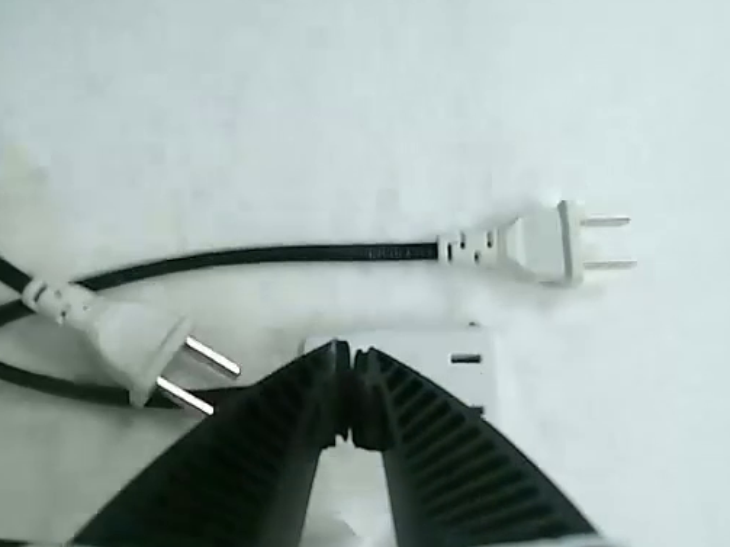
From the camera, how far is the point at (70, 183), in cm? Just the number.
18.5
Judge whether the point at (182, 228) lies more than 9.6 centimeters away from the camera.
yep
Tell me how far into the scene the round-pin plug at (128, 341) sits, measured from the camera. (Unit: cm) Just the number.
16.2
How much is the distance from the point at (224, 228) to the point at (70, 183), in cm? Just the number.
4.5
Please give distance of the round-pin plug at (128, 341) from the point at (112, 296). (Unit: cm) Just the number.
2.0
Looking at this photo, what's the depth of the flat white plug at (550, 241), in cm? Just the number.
18.1
